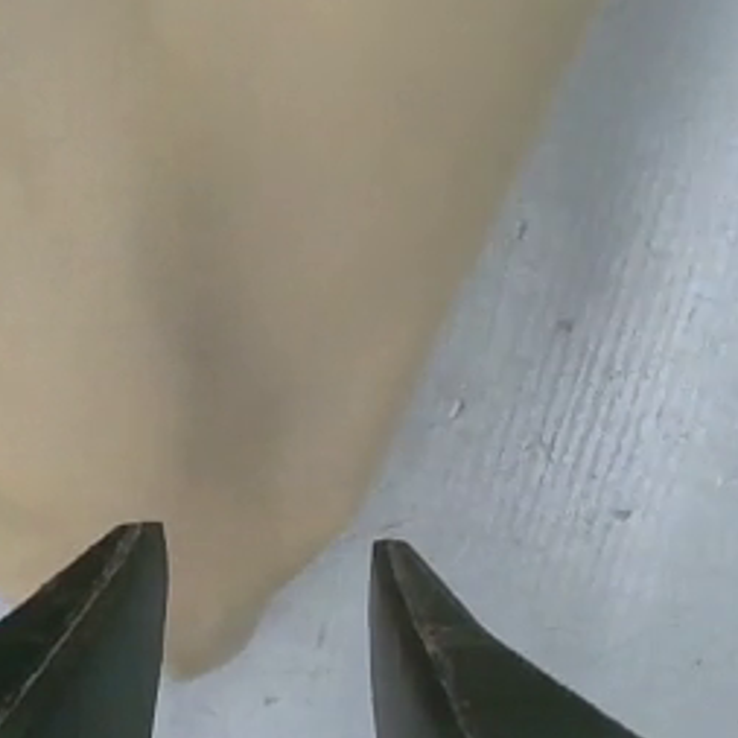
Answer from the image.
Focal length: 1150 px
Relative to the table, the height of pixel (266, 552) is 0.0cm.
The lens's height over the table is 21.5cm.
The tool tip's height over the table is 7.4cm.
